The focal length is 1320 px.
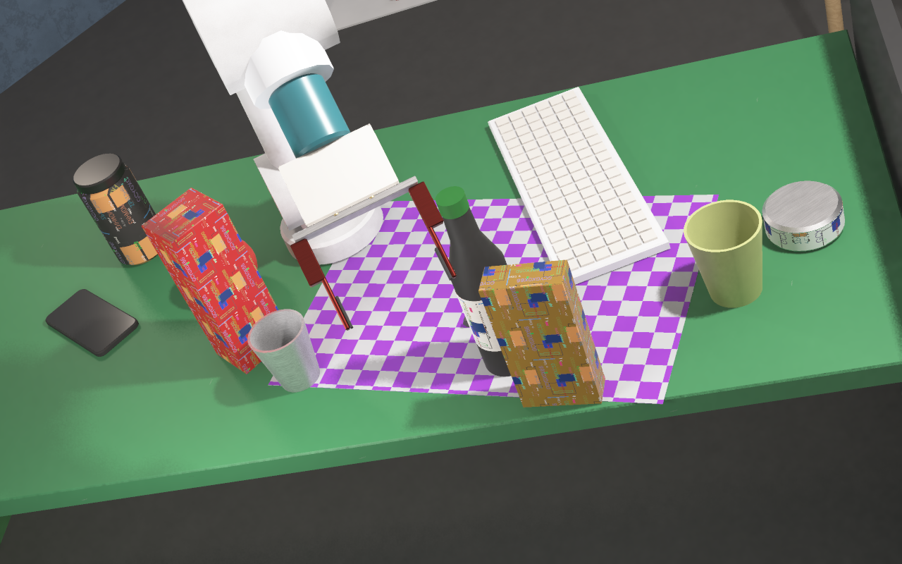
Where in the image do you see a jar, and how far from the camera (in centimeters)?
(116, 206), 171.0 centimeters

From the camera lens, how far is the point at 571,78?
290.1cm

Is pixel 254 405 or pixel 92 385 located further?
pixel 92 385

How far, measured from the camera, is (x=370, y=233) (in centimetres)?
165.2

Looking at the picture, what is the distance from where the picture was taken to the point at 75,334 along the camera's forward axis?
66.62 inches

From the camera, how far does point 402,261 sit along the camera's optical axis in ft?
5.302

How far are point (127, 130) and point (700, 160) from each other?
81.69 inches

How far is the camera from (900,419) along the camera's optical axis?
6.483ft

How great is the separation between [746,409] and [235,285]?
942 millimetres

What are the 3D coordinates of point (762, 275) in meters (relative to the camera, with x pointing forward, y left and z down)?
(1.386, -0.328, -0.007)

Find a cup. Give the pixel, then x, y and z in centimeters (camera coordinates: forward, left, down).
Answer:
(289, 358), at (145.5, 17.8, 8.5)

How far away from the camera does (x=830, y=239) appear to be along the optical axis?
141.2cm

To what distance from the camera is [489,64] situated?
3043 millimetres

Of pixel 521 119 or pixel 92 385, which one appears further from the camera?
pixel 521 119

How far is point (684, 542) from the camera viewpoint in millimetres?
1930

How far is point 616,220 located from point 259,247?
487 mm

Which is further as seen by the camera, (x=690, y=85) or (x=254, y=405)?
(x=690, y=85)

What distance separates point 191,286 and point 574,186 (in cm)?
47.3

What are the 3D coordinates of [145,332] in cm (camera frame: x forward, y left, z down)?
(166.5, 38.7, 6.4)
